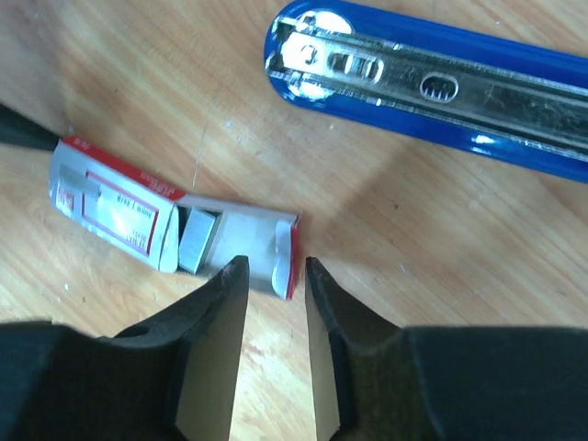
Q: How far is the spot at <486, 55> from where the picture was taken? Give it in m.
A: Roughly 0.108 meters from the viewpoint.
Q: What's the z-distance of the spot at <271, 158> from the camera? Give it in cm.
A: I'd estimate 14.9 centimeters.
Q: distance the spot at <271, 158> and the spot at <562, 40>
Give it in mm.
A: It's about 104 millimeters.
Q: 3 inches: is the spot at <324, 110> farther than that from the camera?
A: Yes
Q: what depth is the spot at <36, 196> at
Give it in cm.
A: The camera is 20.4 centimeters from the spot at <36, 196>.
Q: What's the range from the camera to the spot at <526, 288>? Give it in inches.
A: The camera is 5.3 inches from the spot at <526, 288>.
